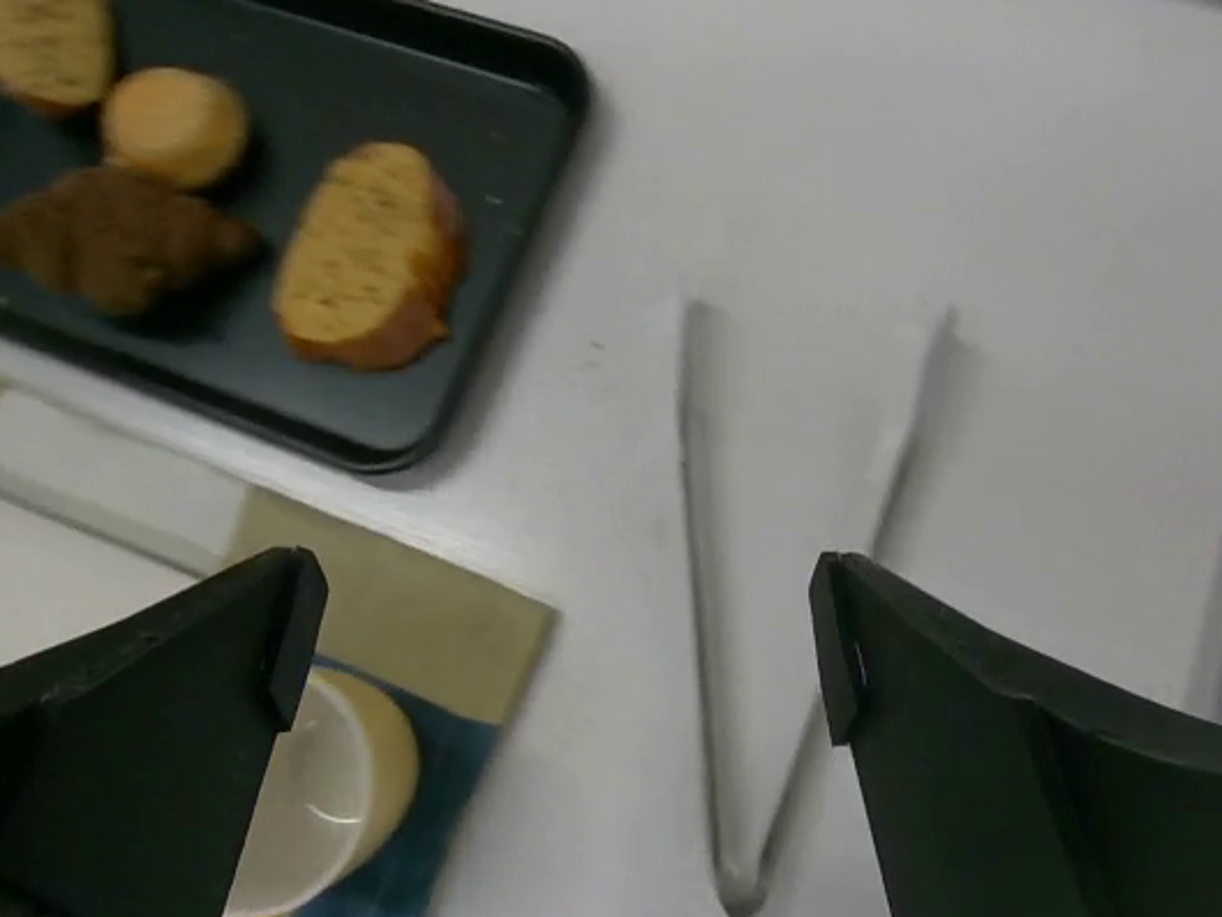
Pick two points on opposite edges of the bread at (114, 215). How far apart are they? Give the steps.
Actual size ≈ 6.6 cm
Edges: (79, 299), (133, 171)
Size in pixels = sqrt((133 - 79)^2 + (299 - 171)^2) = 139 px
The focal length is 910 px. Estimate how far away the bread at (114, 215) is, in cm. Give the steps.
Distance from the camera = focal length * actual size / size in pixels = 910 * 6.6 / 139 = 43.2 cm
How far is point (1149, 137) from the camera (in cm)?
44.4
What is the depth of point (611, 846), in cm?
37.7
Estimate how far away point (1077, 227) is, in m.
0.434
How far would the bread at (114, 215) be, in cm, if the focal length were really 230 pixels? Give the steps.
Distance from the camera = focal length * actual size / size in pixels = 230 * 6.6 / 139 = 10.9 cm
